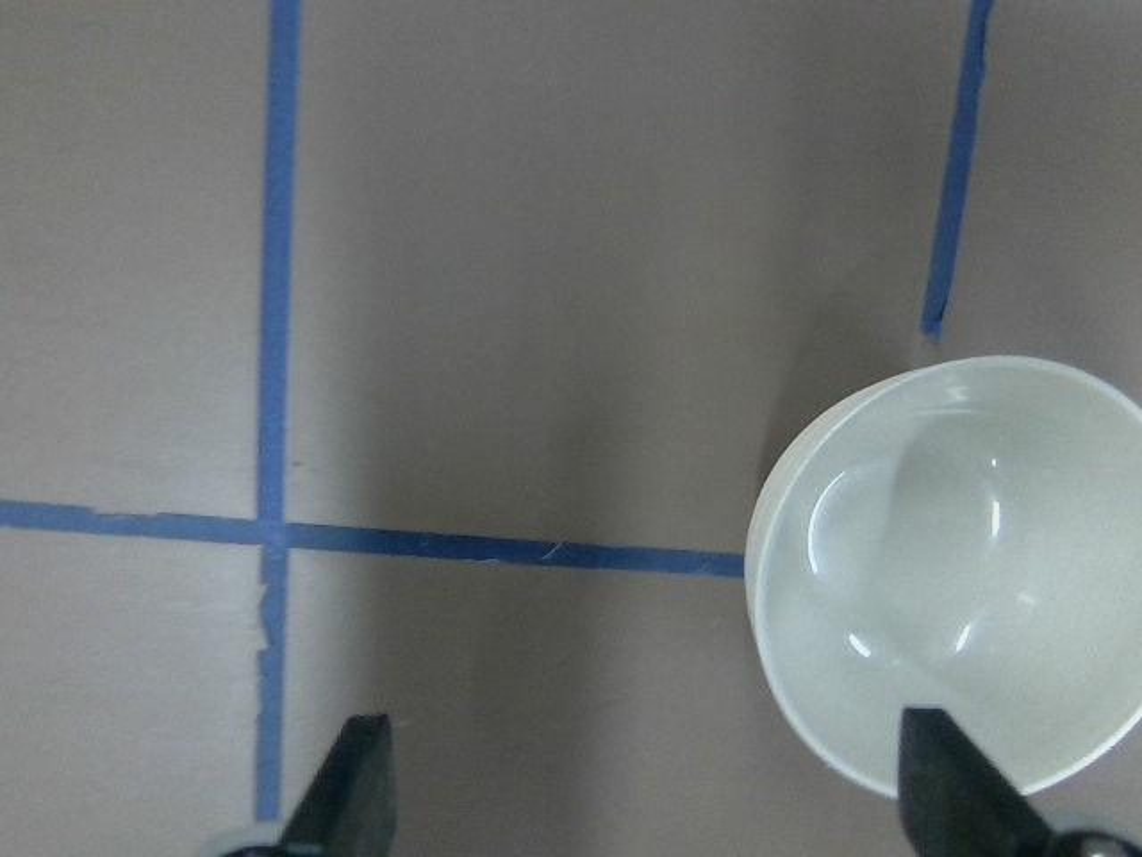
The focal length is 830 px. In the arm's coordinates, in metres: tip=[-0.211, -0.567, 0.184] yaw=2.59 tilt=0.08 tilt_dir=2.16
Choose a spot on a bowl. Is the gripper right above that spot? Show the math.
Bowl: pixel (946, 543)
Where the gripper would land: (576, 503)
Offset right in the picture ≈ 0.155 m
Offset up in the picture ≈ -0.021 m
Picture right, in the arm's axes = (cos(yaw), sin(yaw)) = (cos(2.59), sin(2.59)) = (-0.852, 0.524)
Picture up, in the arm's axes = (-sin(yaw), cos(yaw)) = (-0.524, -0.852)
Move = offset right × picture right + offset up × picture up = 0.155 × (-0.852, 0.524) + (-0.021) × (-0.524, -0.852) = (-0.121, 0.099) m
New position = tip + move = (-0.211, -0.567) + (-0.121, 0.099) = (-0.332, -0.468) m
Distance to move = √((-0.121)² + 0.099²) = 0.156 m
Lined up (within 0.02 m)? 0.156 ≥ 0.02, so no
